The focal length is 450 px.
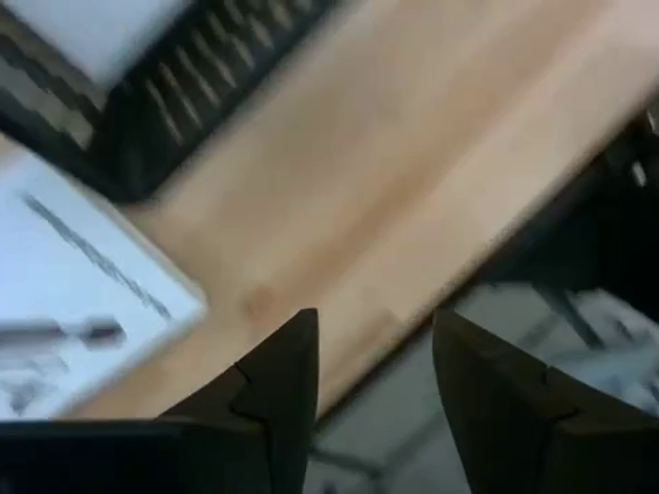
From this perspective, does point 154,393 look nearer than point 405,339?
Yes

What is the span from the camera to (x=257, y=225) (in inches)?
9.49

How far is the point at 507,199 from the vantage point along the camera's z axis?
1.031 ft

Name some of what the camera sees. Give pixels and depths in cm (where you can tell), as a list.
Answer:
- black bin (129, 96)
- card (11, 294): 18.6 cm

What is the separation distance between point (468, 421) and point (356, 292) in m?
0.210

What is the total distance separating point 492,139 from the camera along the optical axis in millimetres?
283

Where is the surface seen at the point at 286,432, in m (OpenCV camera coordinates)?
(-0.006, 0.028, 0.067)

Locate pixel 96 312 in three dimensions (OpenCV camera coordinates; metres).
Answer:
(-0.110, 0.031, 0.210)

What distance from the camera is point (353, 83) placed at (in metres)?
0.225

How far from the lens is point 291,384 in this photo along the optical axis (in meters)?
0.070

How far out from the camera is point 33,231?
17.6cm

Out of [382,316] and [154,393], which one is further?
[382,316]

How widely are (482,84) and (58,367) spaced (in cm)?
27.4

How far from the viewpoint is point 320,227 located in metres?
0.260

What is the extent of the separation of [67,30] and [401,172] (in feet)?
0.583

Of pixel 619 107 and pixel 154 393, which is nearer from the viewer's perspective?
pixel 154 393

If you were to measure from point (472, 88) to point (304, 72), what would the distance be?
108mm

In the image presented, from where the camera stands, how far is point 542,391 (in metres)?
0.065
